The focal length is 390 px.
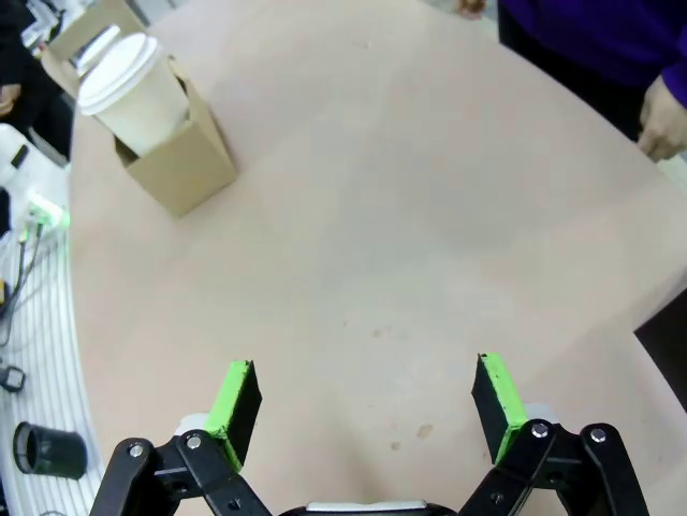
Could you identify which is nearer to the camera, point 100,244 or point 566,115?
point 566,115

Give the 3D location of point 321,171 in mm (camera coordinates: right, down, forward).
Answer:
(-20, -91, 370)

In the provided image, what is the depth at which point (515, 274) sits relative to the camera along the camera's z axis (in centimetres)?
27.8

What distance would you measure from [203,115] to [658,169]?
1.536 ft

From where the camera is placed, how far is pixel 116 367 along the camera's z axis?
13.34 inches

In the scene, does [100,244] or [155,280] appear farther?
[100,244]

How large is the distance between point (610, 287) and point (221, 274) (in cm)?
33.2

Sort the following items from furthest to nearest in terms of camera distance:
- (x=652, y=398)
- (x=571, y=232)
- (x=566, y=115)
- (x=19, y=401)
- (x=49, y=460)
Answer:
1. (x=19, y=401)
2. (x=49, y=460)
3. (x=566, y=115)
4. (x=571, y=232)
5. (x=652, y=398)

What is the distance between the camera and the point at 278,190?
0.375 m

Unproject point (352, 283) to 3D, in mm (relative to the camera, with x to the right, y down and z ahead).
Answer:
(8, 14, 312)

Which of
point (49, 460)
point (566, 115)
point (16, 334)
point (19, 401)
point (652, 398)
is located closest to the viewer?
point (652, 398)

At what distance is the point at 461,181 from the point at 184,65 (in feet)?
1.688

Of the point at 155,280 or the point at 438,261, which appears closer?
the point at 438,261

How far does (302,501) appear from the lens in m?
0.247

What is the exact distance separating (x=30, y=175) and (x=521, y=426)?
0.901m

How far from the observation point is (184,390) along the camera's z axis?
1.014 feet

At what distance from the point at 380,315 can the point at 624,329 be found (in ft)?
0.625

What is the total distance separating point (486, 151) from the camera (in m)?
0.332

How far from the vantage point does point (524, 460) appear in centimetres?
8.1

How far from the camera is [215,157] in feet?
1.197

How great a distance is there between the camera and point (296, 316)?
0.312 metres

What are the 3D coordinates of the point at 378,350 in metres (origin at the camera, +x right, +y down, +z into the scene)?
(0.026, 0.062, 0.283)

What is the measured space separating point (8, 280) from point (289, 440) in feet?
2.926
